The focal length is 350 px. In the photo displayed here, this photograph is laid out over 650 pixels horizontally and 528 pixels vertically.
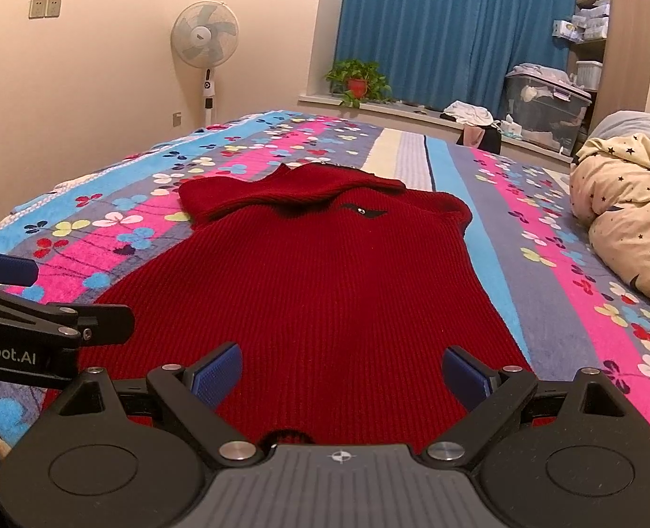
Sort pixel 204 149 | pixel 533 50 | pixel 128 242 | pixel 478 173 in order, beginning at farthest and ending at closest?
1. pixel 533 50
2. pixel 478 173
3. pixel 204 149
4. pixel 128 242

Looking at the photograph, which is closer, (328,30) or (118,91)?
(118,91)

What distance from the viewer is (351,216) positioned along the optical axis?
517 millimetres

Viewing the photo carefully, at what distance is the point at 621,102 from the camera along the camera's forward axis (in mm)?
1461

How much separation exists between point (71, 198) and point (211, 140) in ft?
1.75

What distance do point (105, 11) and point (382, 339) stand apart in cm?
193.4

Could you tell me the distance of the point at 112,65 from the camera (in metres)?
1.38

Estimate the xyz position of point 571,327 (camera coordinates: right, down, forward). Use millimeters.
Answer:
(347, 90, 406)

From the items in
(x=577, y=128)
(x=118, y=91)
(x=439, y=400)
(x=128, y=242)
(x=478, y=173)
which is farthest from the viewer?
(x=577, y=128)

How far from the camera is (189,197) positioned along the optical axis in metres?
0.55

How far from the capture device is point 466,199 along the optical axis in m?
0.83

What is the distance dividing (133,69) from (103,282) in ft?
5.87

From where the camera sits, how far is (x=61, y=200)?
0.55 metres

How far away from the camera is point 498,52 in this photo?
6.824ft

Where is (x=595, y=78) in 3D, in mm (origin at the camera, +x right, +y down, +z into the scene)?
(1787, -1250, 1600)

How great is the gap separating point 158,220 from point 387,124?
1829mm

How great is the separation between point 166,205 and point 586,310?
2.408ft

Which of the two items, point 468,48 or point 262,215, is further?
point 468,48

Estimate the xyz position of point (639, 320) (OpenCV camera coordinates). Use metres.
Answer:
(0.564, 0.103, 0.444)

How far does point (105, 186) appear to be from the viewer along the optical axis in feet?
2.05

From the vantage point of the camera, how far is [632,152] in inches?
22.97

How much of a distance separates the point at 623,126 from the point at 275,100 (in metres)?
1.94

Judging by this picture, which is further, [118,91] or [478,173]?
[118,91]
